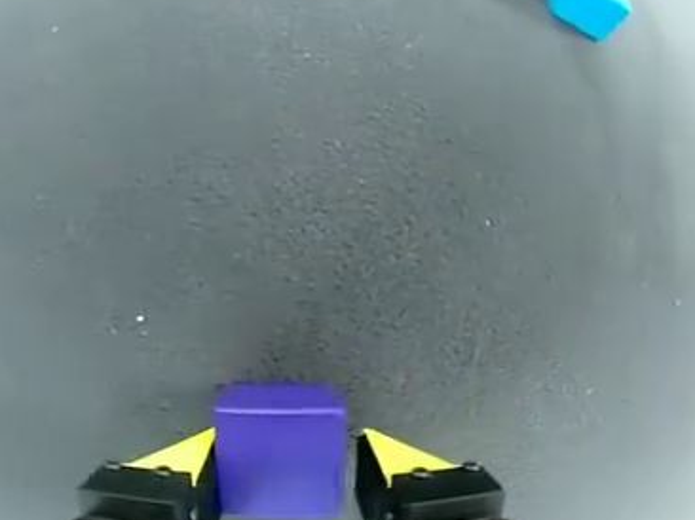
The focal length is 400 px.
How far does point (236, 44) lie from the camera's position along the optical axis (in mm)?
122

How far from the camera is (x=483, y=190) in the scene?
13.0cm

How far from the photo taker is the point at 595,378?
0.429 ft

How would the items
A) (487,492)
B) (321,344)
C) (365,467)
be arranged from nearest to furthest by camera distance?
(487,492), (365,467), (321,344)

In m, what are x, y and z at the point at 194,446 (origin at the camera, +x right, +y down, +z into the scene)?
(-0.036, 0.046, 0.084)

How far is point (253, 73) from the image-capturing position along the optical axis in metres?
0.12

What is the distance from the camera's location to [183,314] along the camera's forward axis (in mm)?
112

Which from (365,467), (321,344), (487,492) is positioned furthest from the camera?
(321,344)

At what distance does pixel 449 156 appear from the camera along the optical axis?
0.13 meters

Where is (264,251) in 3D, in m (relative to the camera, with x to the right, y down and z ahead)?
(-0.024, -0.003, 0.117)

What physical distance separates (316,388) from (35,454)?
0.11 meters

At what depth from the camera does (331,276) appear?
0.12 metres

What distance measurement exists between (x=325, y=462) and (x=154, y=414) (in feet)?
0.20

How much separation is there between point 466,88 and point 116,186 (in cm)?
12.6

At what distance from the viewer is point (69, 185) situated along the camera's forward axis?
0.11 meters

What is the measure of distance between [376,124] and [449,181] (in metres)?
0.03

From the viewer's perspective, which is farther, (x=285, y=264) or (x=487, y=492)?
(x=285, y=264)

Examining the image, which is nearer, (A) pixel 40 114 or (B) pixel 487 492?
(B) pixel 487 492

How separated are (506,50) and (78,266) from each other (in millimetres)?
178

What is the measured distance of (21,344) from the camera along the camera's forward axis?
10.1 centimetres

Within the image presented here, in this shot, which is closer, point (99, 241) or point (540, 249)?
point (99, 241)

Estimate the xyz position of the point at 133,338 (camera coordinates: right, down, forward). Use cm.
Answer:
(-6.5, 2.4, 10.9)

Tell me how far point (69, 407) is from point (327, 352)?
89 millimetres
